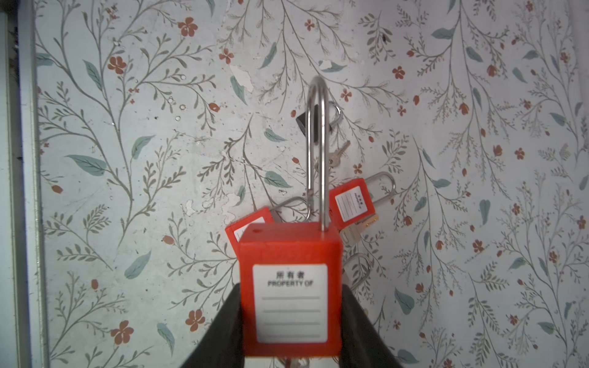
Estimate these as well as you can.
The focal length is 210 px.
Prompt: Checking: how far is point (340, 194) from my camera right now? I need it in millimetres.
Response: Roughly 217mm.

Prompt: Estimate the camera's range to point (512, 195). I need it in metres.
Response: Roughly 0.287m.

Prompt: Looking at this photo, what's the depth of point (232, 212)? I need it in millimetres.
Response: Roughly 215mm.

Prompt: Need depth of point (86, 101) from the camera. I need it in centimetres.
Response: Roughly 19.4cm.

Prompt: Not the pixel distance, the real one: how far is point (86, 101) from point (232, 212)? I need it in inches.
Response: Roughly 6.6in.

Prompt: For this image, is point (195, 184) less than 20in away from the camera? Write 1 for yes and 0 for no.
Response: 1

